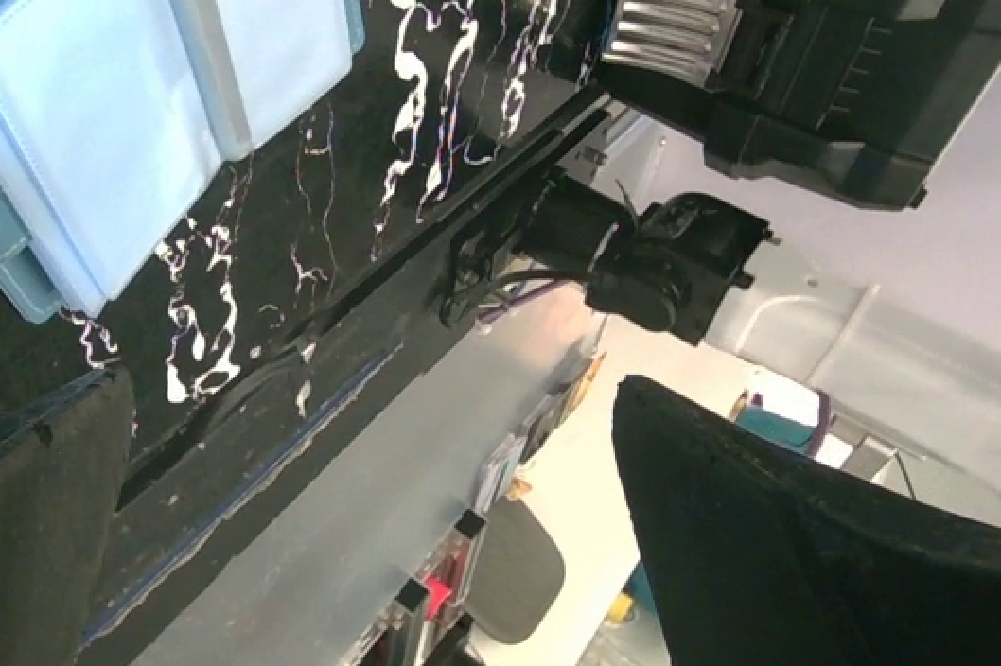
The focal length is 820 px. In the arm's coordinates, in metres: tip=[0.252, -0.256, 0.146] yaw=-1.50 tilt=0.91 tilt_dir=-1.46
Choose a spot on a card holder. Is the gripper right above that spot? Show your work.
Card holder: pixel (108, 57)
Spot straight below the gripper: (13, 153)
Offset right in the image ≈ 0.036 m
Offset up in the image ≈ 0.004 m
Image right, in the arm's axes = (cos(yaw), sin(yaw)) = (cos(-1.50), sin(-1.50)) = (0.071, -0.997)
Image up, in the arm's axes = (-sin(yaw), cos(yaw)) = (0.997, 0.071)
Move = offset right × image right + offset up × image up = 0.036 × (0.071, -0.997) + 0.004 × (0.997, 0.071) = (0.007, -0.036) m
Target = tip + move = (0.252, -0.256) + (0.007, -0.036) = (0.259, -0.292) m
Distance to move = √(0.007² + (-0.036)²) = 0.037 m
Lined up (within 0.02 m)? 0.037 ≥ 0.02, so no
